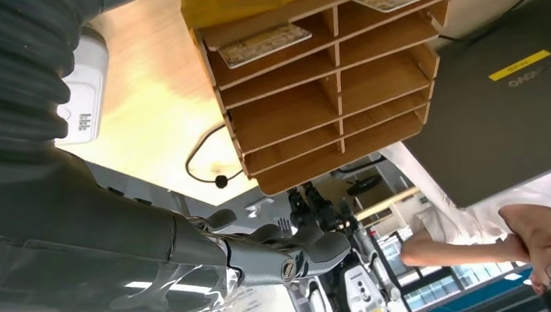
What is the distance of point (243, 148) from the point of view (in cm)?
28.0

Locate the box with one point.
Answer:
(324, 77)

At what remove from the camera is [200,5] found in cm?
22.3

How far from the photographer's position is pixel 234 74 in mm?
234

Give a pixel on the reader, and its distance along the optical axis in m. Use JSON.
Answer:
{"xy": [84, 91], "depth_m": 0.246}

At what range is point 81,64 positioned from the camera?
22.9 centimetres
